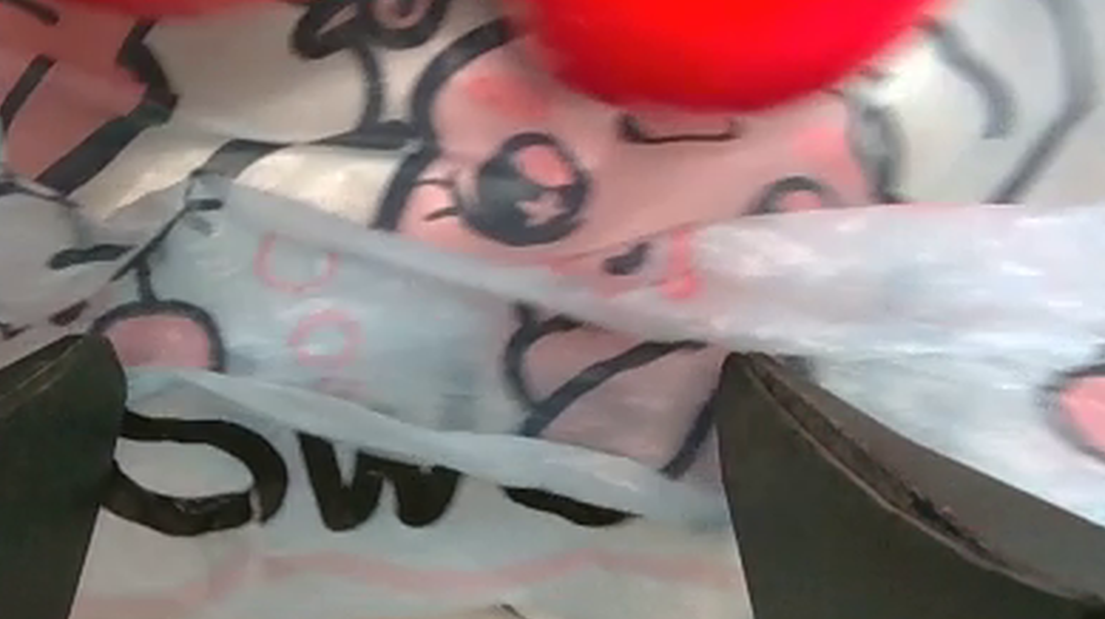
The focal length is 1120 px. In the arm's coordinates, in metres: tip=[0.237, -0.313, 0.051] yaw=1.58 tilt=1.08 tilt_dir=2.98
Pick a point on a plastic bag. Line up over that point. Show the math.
Plastic bag: pixel (421, 299)
Spot straight below the gripper: (395, 375)
Offset right in the picture ≈ 0.003 m
Offset up in the picture ≈ 0.011 m
Picture right, in the arm's axes = (cos(yaw), sin(yaw)) = (cos(1.58), sin(1.58)) = (-0.009, 1.000)
Picture up, in the arm's axes = (-sin(yaw), cos(yaw)) = (-1.000, -0.009)
Move = offset right * picture right + offset up * picture up = 0.003 * (-0.009, 1.000) + 0.011 * (-1.000, -0.009) = (-0.011, 0.003) m
New position = tip + move = (0.237, -0.313) + (-0.011, 0.003) = (0.226, -0.310) m
Length of the move = sqrt((-0.011)^2 + 0.003^2) = 0.011 m
Lined up already (within 0.02 m)? 0.011 < 0.02, so yes
